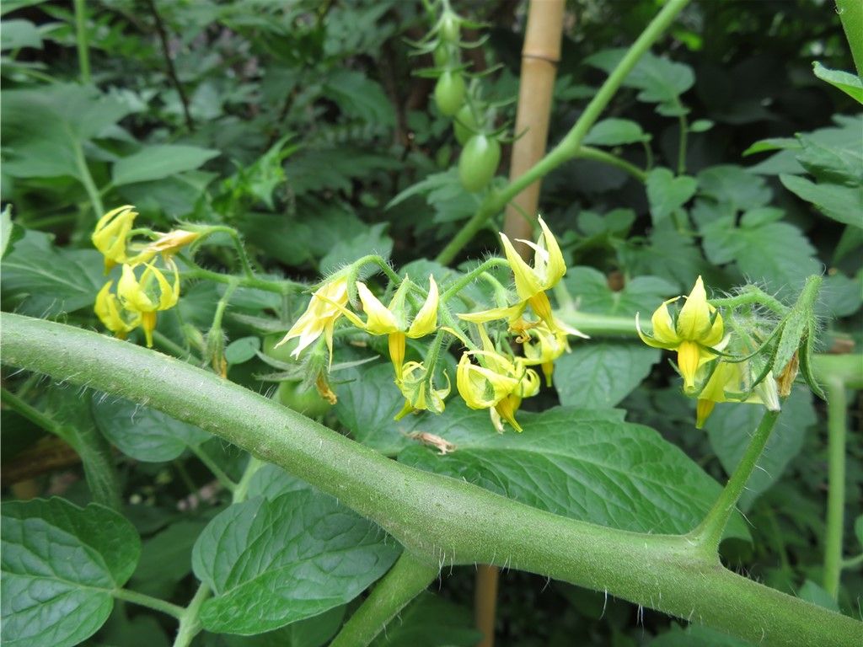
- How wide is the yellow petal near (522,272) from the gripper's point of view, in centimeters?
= 0.4
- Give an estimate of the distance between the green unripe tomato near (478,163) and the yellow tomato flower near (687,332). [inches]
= 5.7
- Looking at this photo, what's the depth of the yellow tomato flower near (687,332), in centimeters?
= 20.6
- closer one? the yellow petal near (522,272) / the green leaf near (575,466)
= yellow petal
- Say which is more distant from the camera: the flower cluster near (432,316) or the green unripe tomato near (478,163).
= green unripe tomato
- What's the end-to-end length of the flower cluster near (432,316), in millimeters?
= 63
